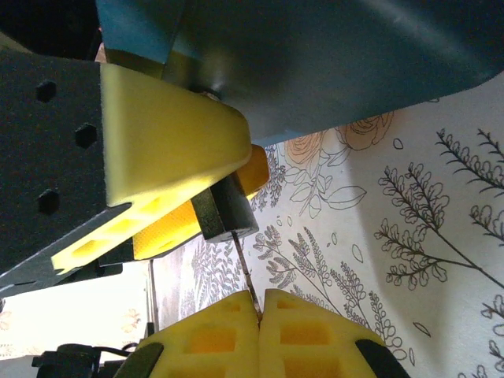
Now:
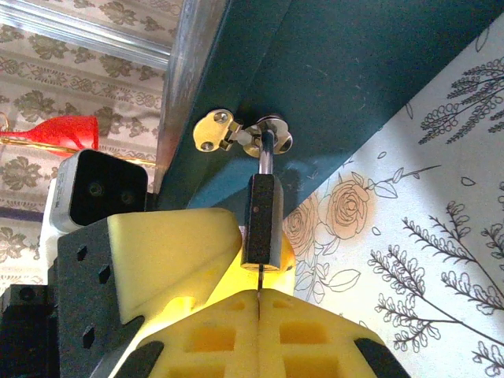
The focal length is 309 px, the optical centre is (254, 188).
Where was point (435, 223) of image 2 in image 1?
[485, 140]
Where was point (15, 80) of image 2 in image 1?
out of view
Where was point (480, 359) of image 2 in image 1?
[491, 314]
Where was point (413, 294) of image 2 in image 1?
[426, 225]
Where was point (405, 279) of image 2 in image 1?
[420, 206]
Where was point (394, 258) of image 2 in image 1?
[413, 180]
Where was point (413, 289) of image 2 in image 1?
[428, 220]
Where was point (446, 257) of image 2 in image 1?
[487, 187]
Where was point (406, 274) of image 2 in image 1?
[424, 201]
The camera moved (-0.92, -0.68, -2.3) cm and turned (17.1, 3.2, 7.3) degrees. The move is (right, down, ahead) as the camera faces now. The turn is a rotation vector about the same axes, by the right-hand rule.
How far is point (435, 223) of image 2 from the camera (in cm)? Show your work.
In image 1: (485, 140)
Lens distortion: small
Without the rotation = (485, 140) rotated by (-17.1, -3.2, -7.3) degrees = (454, 206)
Parallax in x = 454 - 435 = 19 px
Pixels from centre = 454 - 254 = 200 px
Depth = (focal length * move right - pixels from centre * move ahead) / parallax = (309 * (-0.92) - 200 * (-2.3)) / 19 = (-284.28 - (-460)) / 19 = 175.72 / 19 = 9.2 cm
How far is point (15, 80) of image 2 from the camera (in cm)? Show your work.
In image 1: out of view, so can't triangulate
Estimated depth: about 62.4 cm
